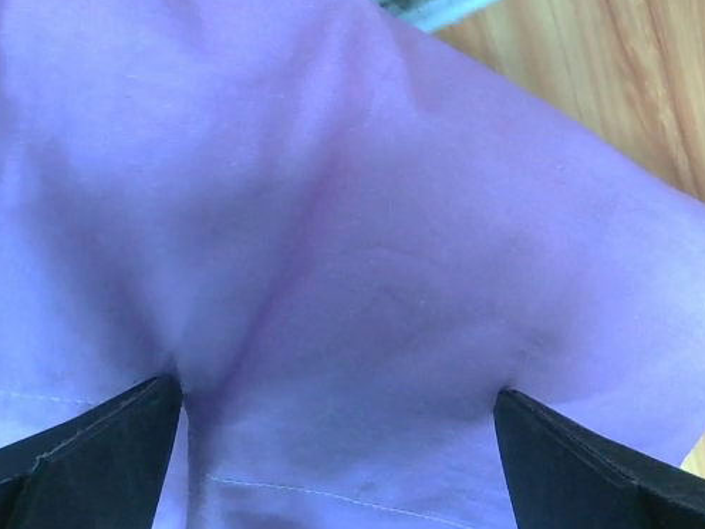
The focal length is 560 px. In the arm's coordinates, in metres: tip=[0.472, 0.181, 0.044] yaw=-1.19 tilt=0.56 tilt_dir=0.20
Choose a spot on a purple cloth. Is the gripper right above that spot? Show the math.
Purple cloth: at (275, 198)
Spot straight below the gripper: (332, 399)
Offset right in the picture ≈ -0.014 m
Offset up in the picture ≈ 0.054 m
Picture right, in the arm's axes = (cos(yaw), sin(yaw)) = (cos(-1.19), sin(-1.19)) = (0.372, -0.928)
Picture up, in the arm's axes = (-sin(yaw), cos(yaw)) = (0.928, 0.372)
Move = offset right × picture right + offset up × picture up = -0.014 × (0.372, -0.928) + 0.054 × (0.928, 0.372) = (0.045, 0.033) m
Target = tip + move = (0.472, 0.181) + (0.045, 0.033) = (0.517, 0.214) m
Distance to move = √(0.045² + 0.033²) = 0.056 m
Lined up (within 0.02 m)? 0.056 ≥ 0.02, so no
